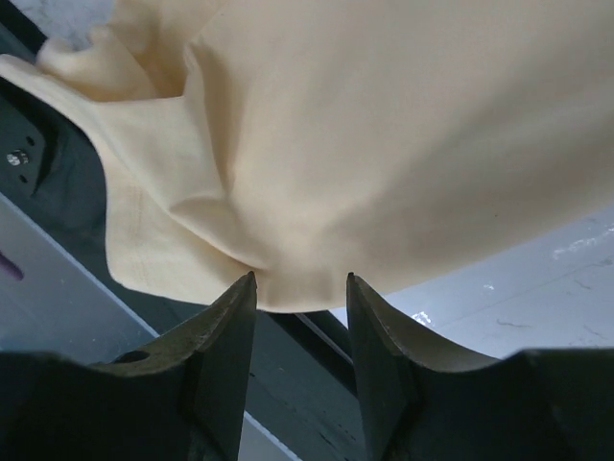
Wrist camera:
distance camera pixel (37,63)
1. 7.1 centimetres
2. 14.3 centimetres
2
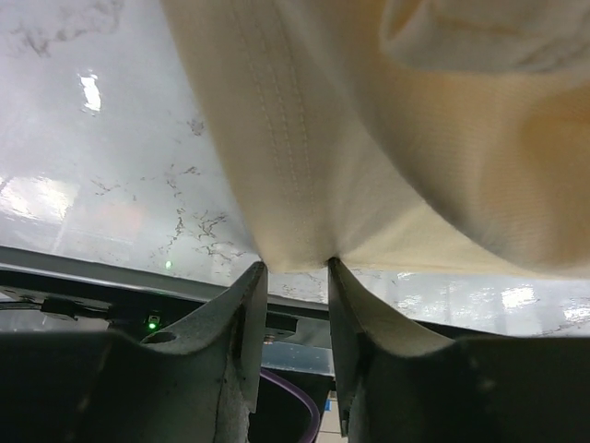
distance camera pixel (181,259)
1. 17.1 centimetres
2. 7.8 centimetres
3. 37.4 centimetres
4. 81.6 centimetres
1
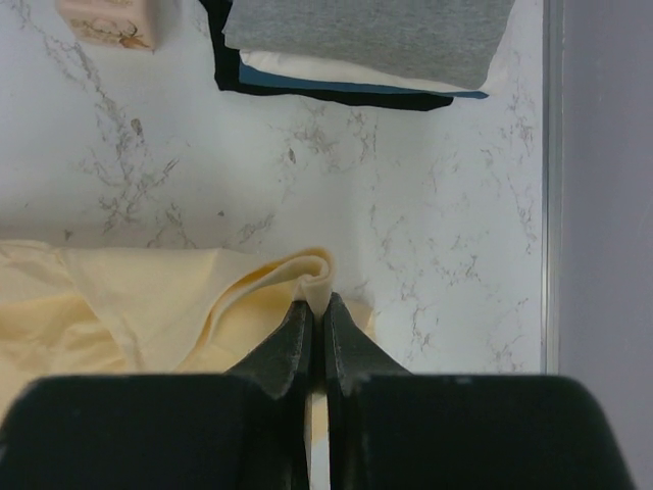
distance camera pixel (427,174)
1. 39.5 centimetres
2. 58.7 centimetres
1
